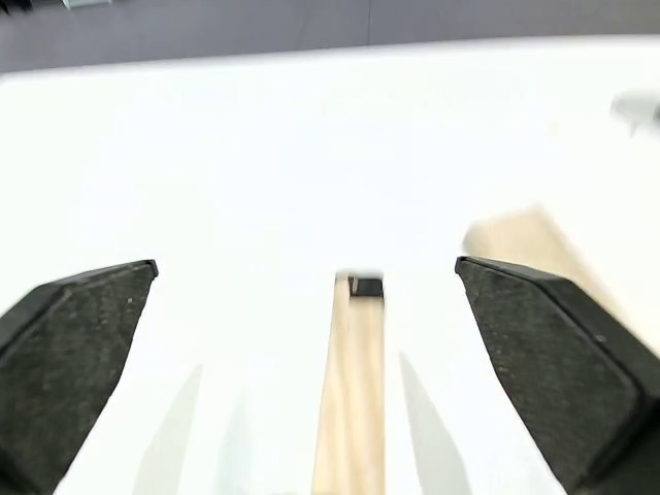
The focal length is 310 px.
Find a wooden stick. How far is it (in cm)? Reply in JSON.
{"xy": [349, 466], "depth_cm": 13.2}
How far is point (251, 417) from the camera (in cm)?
14.9
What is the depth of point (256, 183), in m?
0.25
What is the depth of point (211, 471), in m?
0.14
